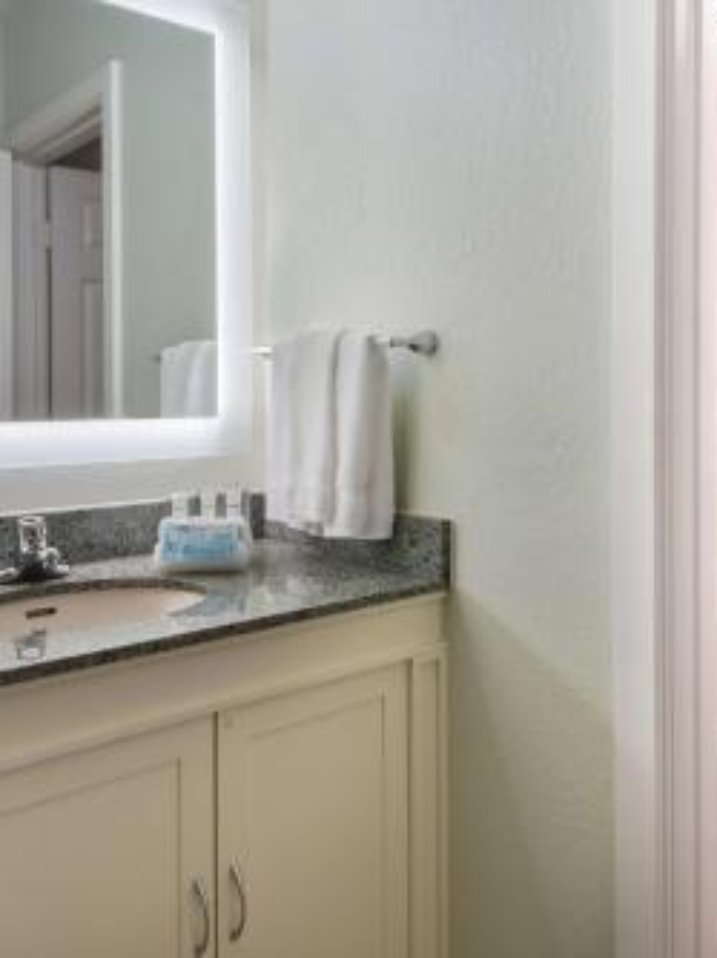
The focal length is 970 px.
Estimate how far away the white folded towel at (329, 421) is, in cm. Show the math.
Endpoints: (329, 328), (329, 538)
True size: about 35.7 cm
Size in pixels = 538 - 328 = 210 px
Depth = focal length * true size / size in pixels = 970 * 35.7 / 210 = 164.9 cm
